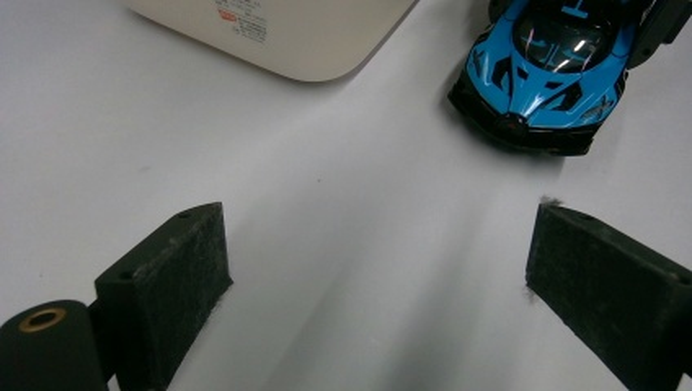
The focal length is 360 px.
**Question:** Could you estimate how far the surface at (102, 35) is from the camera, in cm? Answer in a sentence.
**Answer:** The depth is 20.2 centimeters.

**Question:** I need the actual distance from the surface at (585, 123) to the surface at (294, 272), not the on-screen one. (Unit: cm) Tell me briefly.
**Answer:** roughly 13.7 centimeters

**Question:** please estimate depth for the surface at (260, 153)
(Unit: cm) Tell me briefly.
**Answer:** 16.2 centimeters.

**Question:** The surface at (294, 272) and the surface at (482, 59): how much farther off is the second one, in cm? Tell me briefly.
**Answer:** 3.0 centimeters.

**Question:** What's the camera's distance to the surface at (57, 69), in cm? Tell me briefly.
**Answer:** Roughly 18.8 centimeters from the viewpoint.

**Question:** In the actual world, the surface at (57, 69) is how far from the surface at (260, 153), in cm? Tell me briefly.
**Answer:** Roughly 12.8 centimeters in a straight line.

